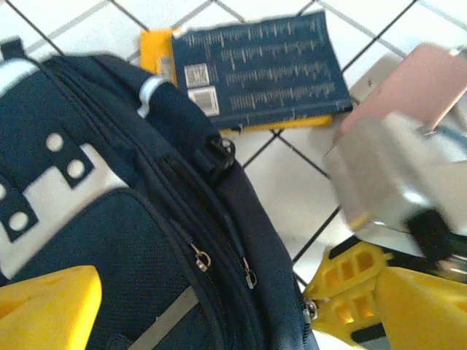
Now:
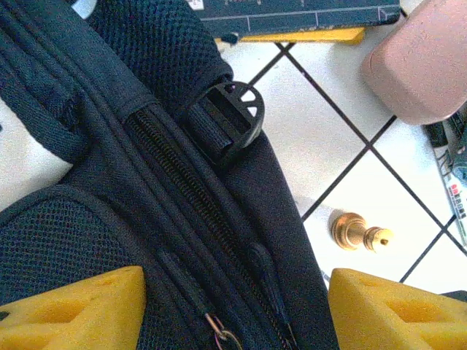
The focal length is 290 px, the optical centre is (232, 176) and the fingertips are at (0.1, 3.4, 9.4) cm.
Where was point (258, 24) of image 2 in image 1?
[254, 119]
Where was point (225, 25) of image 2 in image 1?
[234, 121]
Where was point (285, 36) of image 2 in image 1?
[274, 125]
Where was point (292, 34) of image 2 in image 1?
[279, 123]
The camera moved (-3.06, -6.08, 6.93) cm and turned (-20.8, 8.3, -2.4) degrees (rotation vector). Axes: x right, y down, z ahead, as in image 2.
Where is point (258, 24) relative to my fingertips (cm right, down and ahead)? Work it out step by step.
In image 1: (254, 119)
Lens distortion: small
Without the rotation = (254, 119) rotated by (20.8, -8.3, 2.4) degrees = (217, -4)
Disparity in x = 217 - 258 = -41 px
Pixels from centre = 217 - 232 = -15 px
Depth = (focal length × move right - pixels from centre × move ahead) / disparity = (290 × (-3.06) - (-15) × 6.93) / (-41) = (-887.4 - (-103.95)) / (-41) = -783.45 / (-41) = 19.1 cm
Right of the camera = (x - centre x) × depth / focal length = (258 - 232) × 19.1 / 290 = 1.7 cm
Down from the camera = (y - centre y) × depth / focal length = (24 - 176) × 19.1 / 290 = -10.0 cm
From the fingertips = (right, down, depth) - fingertips = (1.7, -10.0, 19.1) - (0.1, 3.4, 9.4) = (1.6, -13.4, 9.7) cm
Between the fingers? no
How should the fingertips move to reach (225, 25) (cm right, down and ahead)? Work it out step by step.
In image 1: (234, 121)
Lens distortion: small
Without the rotation = (234, 121) rotated by (20.8, -8.3, 2.4) degrees = (193, -4)
Disparity in x = 193 - 225 = -32 px
Pixels from centre = 193 - 232 = -39 px
Depth = (focal length × move right - pixels from centre × move ahead) / disparity = (290 × (-3.06) - (-39) × 6.93) / (-32) = (-887.4 - (-270.27)) / (-32) = -617.13 / (-32) = 19.3 cm
Right of the camera ≈ -0.4 cm
Down from the camera ≈ -10.2 cm
From the fingertips = (right, down, depth) - fingertips = (-0.4, -10.2, 19.3) - (0.1, 3.4, 9.4) = (-0.5, -13.6, 9.9) cm
Between the fingers? no
